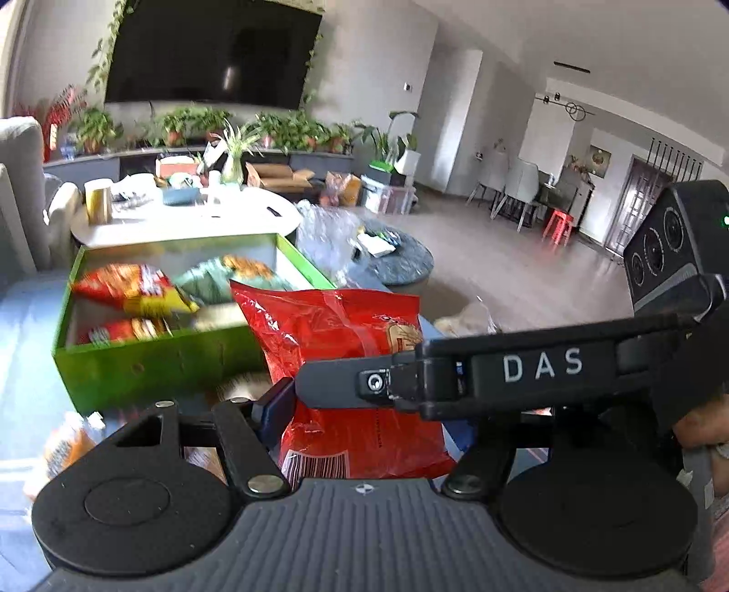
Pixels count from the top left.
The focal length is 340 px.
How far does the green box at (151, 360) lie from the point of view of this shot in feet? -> Judging by eye, the green box at (151, 360) is 0.8ft from the camera.
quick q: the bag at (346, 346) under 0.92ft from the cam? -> Yep
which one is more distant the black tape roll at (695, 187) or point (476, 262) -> I don't see any black tape roll in this image.
